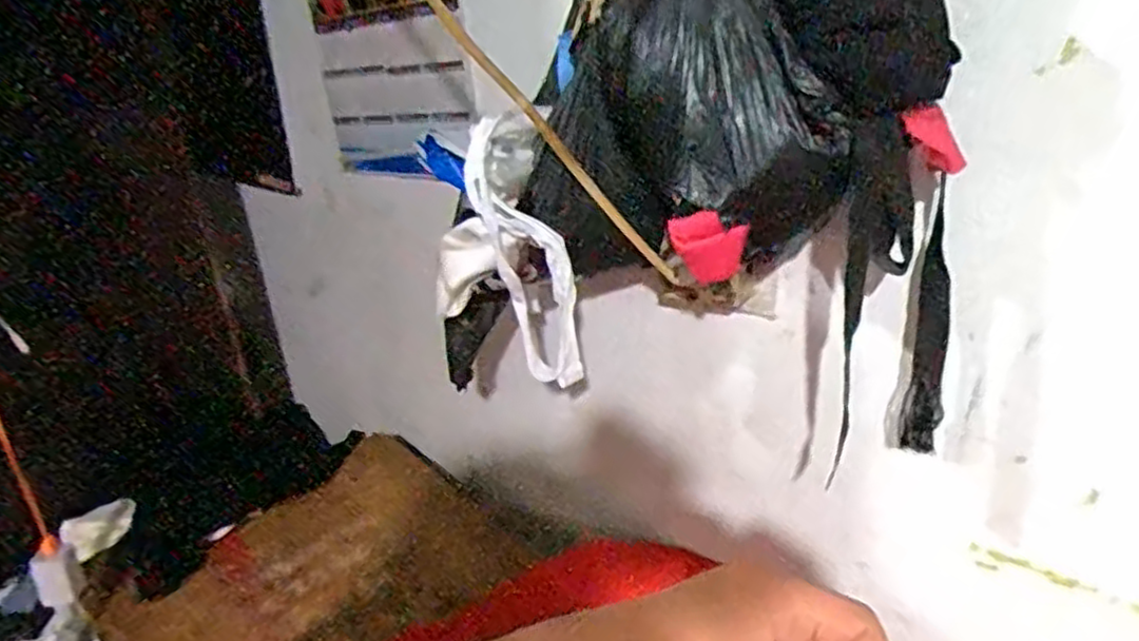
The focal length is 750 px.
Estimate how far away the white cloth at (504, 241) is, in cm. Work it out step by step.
Edge pixels: (511, 111), (535, 378)
Actual size: about 26.2 cm
Apparent size = sqrt((535 - 511)^2 + (378 - 111)^2) = 268 px
Depth = focal length * actual size / apparent size = 750 * 26.2 / 268 = 73.3 cm
